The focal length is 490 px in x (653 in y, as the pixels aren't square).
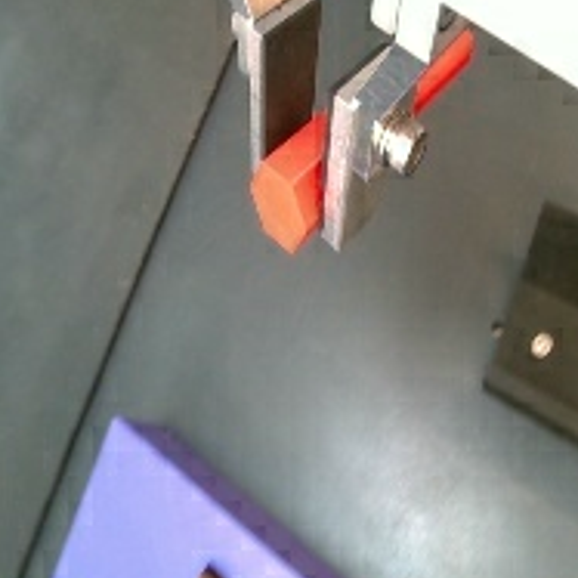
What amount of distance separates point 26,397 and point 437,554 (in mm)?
317

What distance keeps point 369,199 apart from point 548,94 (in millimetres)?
251

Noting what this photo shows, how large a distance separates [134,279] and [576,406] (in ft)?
1.089

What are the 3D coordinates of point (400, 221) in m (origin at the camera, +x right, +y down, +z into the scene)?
(0.079, -0.036, 0.345)

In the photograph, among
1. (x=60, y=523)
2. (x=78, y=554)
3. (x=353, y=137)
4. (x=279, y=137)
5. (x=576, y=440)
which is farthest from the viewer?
(x=60, y=523)

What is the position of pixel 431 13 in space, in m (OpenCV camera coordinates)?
(0.029, -0.042, 0.098)

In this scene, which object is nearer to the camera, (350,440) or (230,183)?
(350,440)

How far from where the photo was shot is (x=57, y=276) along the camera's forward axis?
383 millimetres

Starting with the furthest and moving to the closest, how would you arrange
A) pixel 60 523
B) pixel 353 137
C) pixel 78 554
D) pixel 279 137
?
pixel 60 523, pixel 78 554, pixel 279 137, pixel 353 137

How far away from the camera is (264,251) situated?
378 mm

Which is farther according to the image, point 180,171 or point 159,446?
point 180,171

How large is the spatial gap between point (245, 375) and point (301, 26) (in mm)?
252

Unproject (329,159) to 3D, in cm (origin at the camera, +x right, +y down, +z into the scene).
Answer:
(1.1, -2.6, 12.9)

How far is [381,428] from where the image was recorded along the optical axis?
1.054ft

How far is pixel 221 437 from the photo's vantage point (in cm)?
36.0

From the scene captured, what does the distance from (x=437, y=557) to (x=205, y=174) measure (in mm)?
280

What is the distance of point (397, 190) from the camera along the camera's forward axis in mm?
350

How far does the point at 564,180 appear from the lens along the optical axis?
0.312 m

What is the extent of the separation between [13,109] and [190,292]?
16.8 centimetres

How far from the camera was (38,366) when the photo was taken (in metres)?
0.383

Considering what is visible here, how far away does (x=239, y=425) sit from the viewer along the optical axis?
357mm

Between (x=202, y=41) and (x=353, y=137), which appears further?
(x=202, y=41)

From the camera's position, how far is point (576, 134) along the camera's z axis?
0.315m
